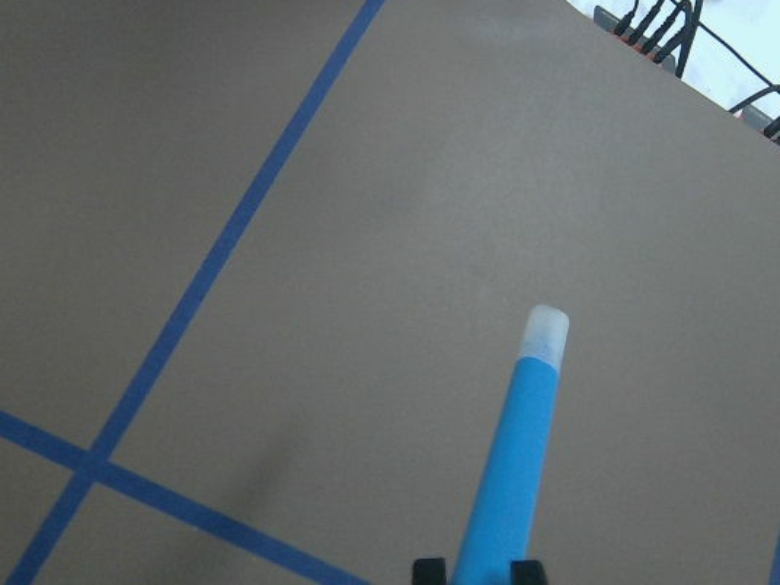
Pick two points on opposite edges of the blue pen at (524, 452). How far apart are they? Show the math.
Physical size ≈ 1.4 cm
Edges: (493, 443), (543, 458)
Size in the image = √((543 - 493)² + (458 - 443)²) = 52 px
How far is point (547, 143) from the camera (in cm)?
46.4
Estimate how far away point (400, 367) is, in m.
0.39
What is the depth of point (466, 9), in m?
0.47
